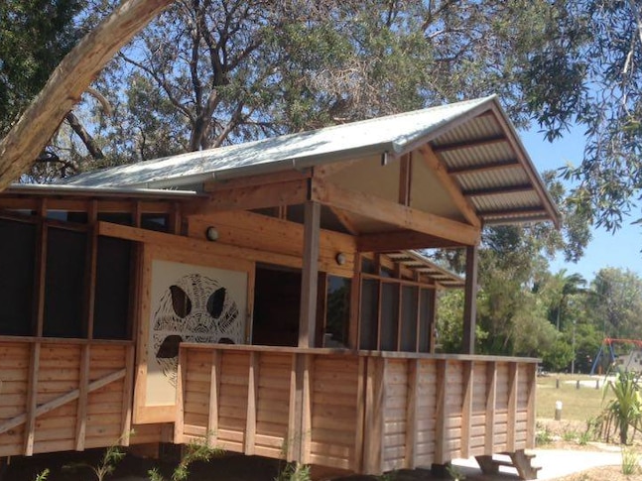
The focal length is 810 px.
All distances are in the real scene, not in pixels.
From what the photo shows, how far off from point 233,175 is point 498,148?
371 cm

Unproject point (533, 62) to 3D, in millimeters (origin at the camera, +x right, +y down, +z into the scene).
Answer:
(4388, -3675, 17025)

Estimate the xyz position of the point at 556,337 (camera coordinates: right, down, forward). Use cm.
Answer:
(1499, 621, 5260)

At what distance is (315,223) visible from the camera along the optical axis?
834 cm

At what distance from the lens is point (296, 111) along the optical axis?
17.1 metres

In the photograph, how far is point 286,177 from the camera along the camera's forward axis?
8531 millimetres

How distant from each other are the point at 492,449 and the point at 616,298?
7520 cm

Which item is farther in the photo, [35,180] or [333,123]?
[35,180]

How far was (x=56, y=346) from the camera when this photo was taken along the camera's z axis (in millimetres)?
8369

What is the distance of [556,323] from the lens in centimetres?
6736

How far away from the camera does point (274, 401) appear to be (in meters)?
8.28

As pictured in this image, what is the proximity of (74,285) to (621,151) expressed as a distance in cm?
959

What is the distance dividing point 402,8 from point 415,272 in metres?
7.89

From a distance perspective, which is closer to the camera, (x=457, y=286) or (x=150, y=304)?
(x=150, y=304)

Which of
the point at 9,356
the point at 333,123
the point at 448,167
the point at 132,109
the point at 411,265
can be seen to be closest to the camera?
the point at 9,356

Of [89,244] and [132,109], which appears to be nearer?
[89,244]

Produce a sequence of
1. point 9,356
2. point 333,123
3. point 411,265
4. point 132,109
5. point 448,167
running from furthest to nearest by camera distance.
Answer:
point 132,109, point 333,123, point 411,265, point 448,167, point 9,356

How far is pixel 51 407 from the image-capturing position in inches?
322

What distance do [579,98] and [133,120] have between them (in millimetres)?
11644

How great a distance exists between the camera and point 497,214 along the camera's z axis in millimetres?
11773

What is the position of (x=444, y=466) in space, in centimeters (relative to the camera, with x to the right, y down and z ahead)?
(158, 291, 1053)

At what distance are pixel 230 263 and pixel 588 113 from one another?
8.29 m

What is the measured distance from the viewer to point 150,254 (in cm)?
934
